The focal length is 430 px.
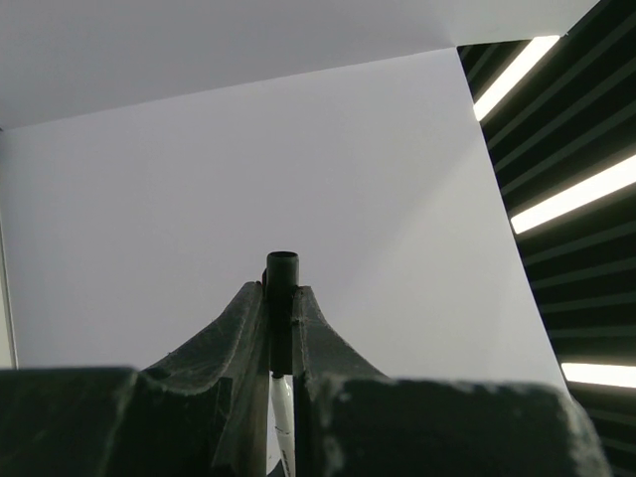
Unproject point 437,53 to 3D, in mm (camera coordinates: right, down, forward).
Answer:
(267, -414, 978)

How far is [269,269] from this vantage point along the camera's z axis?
143 millimetres

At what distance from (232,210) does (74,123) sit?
0.353 metres

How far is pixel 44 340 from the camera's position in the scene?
68.4cm

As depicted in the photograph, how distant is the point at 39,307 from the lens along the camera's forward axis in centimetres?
69.7

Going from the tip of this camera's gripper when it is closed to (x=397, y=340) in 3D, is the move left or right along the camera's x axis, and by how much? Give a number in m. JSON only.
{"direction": "right", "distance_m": 0.157}

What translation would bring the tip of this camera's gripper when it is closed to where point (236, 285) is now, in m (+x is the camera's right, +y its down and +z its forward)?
(-0.131, 0.064, 0.600)

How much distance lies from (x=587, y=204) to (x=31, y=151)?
235.3 cm

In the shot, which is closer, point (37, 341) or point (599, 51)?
point (37, 341)

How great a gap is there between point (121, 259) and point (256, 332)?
2.386 ft

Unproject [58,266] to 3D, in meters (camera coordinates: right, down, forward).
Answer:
(-0.453, 0.049, 0.721)

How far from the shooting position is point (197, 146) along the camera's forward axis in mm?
827

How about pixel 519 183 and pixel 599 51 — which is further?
pixel 519 183

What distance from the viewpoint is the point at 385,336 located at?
2.557 ft

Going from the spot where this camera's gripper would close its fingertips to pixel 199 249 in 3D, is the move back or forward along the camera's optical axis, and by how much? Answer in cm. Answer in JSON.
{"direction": "forward", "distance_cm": 62.1}

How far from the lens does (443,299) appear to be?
2.683ft

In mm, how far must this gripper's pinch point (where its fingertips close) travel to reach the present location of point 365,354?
650

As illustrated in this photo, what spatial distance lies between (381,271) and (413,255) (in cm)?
7.4

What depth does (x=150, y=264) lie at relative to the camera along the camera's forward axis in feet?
2.454

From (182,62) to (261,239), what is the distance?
34.9 cm

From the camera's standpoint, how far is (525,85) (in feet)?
7.927

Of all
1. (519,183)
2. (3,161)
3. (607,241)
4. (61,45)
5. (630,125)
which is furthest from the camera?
(519,183)

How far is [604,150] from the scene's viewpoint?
2074mm

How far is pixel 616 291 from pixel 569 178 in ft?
1.989

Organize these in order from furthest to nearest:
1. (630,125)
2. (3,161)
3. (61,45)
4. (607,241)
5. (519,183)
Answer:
(519,183) → (607,241) → (630,125) → (3,161) → (61,45)

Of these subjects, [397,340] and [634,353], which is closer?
[397,340]

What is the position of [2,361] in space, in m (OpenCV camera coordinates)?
(-0.453, 0.176, 0.585)
